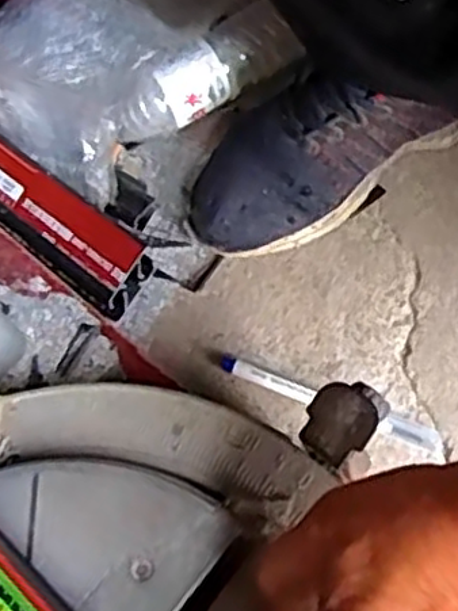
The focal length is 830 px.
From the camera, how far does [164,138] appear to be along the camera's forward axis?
2.136 feet

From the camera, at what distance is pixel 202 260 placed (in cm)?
60.5

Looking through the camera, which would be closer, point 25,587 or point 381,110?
point 25,587

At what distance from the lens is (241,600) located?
0.396 metres

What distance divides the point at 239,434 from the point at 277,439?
0.020 m

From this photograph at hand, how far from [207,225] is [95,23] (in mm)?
170

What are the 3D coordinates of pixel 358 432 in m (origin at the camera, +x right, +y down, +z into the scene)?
(0.063, 0.059, 0.422)

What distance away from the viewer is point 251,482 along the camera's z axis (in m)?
0.436

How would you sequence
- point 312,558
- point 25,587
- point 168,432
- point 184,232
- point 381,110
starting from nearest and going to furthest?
1. point 312,558
2. point 25,587
3. point 168,432
4. point 381,110
5. point 184,232

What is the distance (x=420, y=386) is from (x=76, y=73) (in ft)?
1.033

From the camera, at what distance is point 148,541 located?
0.411 m

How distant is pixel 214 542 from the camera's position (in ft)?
1.335

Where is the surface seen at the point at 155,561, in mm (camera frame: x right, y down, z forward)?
(-33, 112, 407)

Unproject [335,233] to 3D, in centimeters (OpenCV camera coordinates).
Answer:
(7.7, -5.3, 59.7)

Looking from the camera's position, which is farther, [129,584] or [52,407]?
[52,407]

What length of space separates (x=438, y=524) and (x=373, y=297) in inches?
11.17

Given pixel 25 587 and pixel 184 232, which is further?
pixel 184 232

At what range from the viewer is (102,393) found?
0.465m

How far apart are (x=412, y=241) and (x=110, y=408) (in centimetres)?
25.1

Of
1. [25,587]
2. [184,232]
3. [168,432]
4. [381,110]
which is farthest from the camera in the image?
[184,232]

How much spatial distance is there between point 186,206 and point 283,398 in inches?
6.49

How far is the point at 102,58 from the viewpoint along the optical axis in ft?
1.888

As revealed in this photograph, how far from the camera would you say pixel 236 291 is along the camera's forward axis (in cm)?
59.0
